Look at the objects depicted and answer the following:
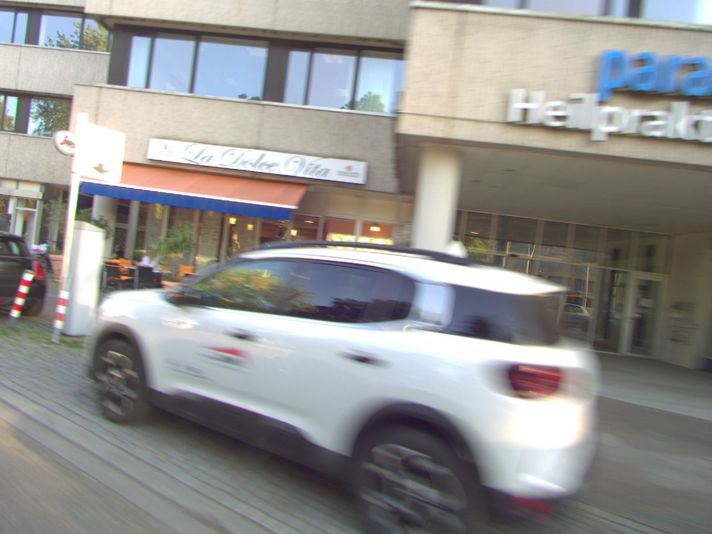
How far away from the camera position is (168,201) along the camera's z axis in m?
11.3

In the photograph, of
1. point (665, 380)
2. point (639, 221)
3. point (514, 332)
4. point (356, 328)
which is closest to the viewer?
point (514, 332)

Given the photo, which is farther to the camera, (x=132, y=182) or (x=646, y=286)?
(x=646, y=286)

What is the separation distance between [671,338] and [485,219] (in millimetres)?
5990

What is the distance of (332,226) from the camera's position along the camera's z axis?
15043 millimetres

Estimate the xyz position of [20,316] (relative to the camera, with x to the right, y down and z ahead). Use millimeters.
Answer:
(-6035, 868, 8037)

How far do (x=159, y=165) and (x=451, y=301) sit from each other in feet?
39.2

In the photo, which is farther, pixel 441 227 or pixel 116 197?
pixel 116 197

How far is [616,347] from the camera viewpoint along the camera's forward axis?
14034mm

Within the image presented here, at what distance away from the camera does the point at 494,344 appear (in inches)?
92.3

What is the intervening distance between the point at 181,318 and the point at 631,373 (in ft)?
30.4

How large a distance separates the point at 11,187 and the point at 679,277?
2638cm

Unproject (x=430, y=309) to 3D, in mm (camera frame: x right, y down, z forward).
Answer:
(438, 238, 2549)

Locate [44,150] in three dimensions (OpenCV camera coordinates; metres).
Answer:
(-14.12, -5.09, 20.40)

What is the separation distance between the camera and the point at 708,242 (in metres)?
11.1

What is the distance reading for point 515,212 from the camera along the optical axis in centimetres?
1181

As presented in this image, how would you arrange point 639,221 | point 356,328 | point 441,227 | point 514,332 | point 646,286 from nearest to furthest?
1. point 514,332
2. point 356,328
3. point 441,227
4. point 639,221
5. point 646,286

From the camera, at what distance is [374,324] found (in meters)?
2.63

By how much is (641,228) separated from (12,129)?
2995cm

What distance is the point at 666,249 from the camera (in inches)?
490

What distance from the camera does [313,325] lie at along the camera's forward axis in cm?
284

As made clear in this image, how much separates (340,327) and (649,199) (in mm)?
8628
